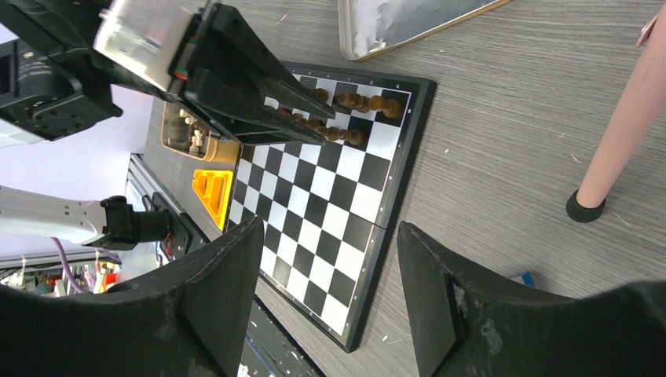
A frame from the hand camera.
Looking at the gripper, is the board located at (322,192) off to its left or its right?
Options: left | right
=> left
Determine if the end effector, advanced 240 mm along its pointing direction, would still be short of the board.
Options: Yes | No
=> No
